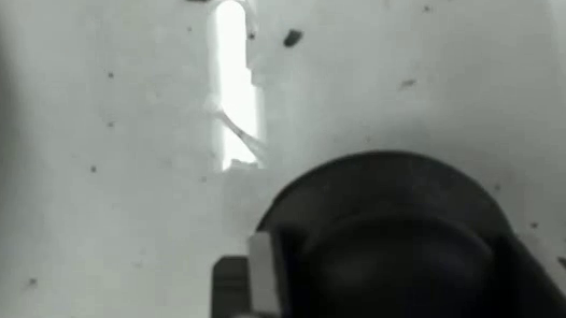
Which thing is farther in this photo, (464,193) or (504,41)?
(504,41)

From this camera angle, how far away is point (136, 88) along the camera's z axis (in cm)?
20.3

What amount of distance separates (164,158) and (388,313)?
0.266 feet

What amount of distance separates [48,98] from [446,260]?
11.2 centimetres

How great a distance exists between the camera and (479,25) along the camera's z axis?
7.85 inches

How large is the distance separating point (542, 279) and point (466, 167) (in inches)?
2.45

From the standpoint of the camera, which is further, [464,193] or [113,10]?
[113,10]

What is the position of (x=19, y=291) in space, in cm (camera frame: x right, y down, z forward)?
(-7.4, 3.7, 21.7)

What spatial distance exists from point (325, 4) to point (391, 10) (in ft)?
0.053

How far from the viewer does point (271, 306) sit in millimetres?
132

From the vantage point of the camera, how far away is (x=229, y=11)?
7.82 inches

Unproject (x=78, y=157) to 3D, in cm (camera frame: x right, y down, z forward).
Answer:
(-5.5, 0.0, 20.8)

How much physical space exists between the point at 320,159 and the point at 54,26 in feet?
0.250

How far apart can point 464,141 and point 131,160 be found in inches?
3.42

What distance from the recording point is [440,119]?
20.5 cm

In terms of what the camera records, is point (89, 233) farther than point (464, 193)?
Yes

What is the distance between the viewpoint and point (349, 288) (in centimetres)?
15.3

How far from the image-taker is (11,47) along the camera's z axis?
7.93 inches

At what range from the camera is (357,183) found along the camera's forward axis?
0.548 ft

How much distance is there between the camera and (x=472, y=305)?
0.155m

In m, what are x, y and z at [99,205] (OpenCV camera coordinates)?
(-0.050, 0.013, 0.211)
